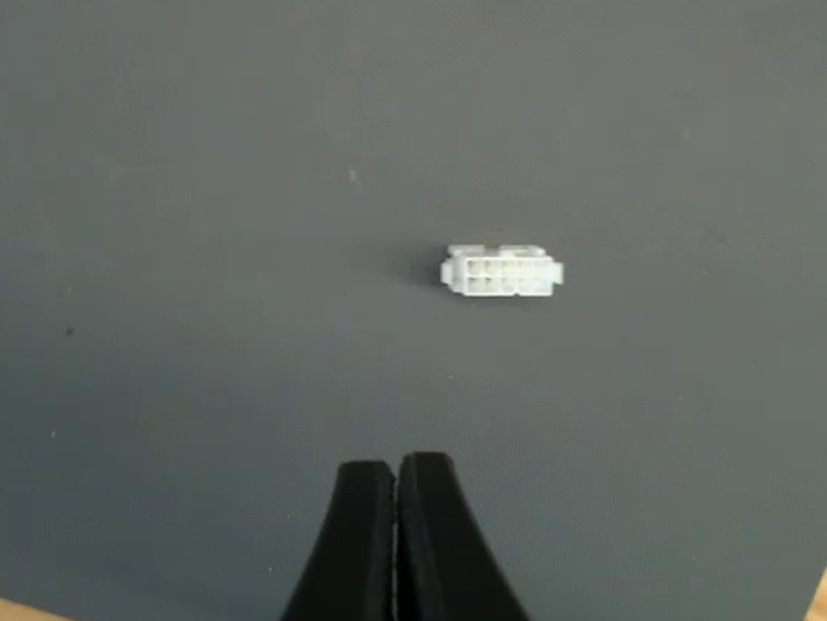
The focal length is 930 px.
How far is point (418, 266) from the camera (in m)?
0.259
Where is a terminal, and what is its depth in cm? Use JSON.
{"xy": [502, 274], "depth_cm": 23.7}
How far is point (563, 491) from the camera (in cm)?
26.8
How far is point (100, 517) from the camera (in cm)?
26.6
